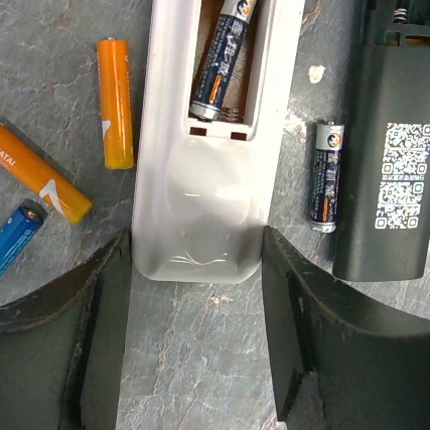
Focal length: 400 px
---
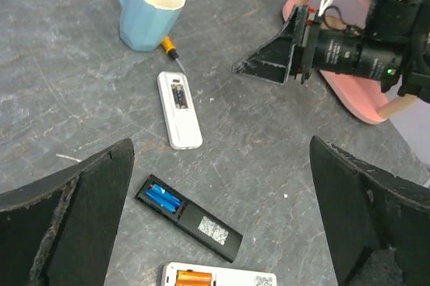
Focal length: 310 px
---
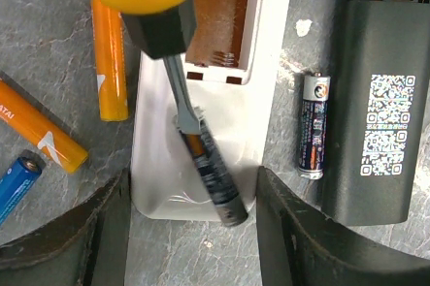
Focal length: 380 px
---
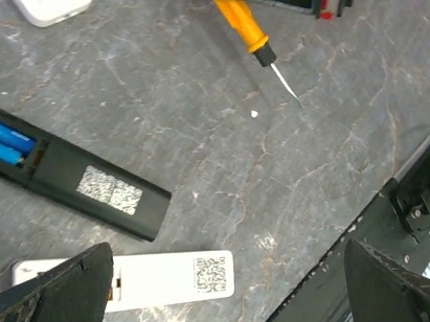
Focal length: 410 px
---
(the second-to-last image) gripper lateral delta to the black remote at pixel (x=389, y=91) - right: 7.5 cm
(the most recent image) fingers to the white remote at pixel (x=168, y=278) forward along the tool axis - 5.9 cm
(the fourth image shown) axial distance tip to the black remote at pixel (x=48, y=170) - 9.6 cm
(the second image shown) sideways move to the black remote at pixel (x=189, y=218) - left: 4.3 cm
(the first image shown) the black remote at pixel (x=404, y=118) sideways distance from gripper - right: 7.6 cm
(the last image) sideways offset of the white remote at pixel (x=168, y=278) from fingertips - left: 4.1 cm
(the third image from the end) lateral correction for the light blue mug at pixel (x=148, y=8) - left
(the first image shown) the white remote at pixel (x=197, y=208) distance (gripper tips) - 1.7 cm
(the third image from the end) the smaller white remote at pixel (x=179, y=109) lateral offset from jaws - left: 6.5 cm
